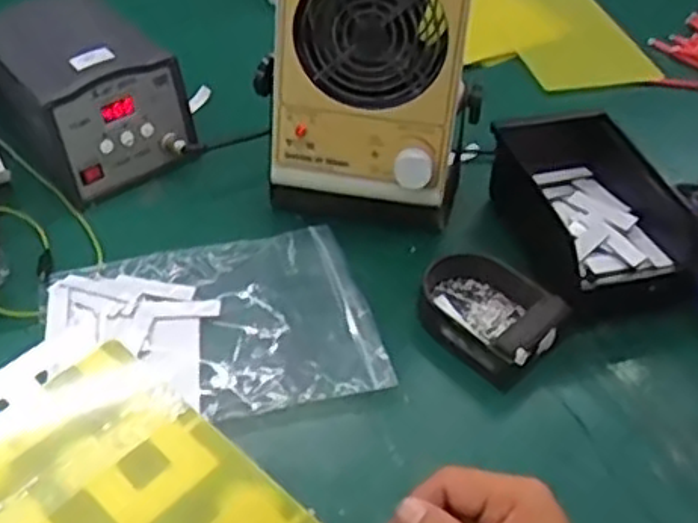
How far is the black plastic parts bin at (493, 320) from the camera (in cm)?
62.9
